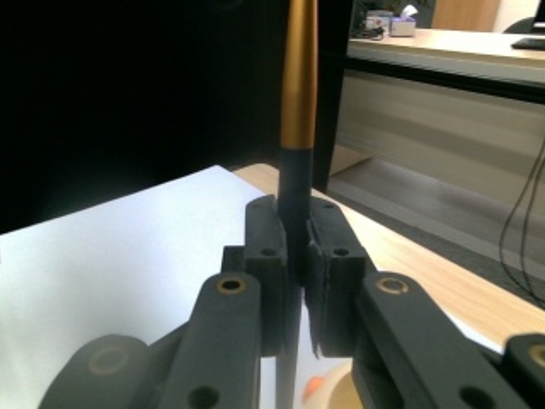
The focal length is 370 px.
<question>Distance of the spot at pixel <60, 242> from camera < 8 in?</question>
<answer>nope</answer>
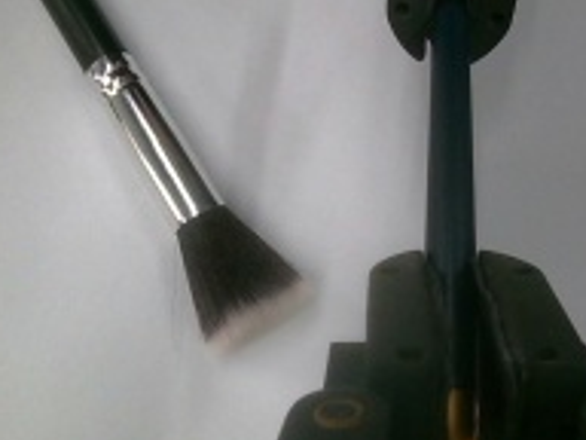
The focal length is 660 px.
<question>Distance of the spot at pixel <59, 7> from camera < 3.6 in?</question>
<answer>nope</answer>
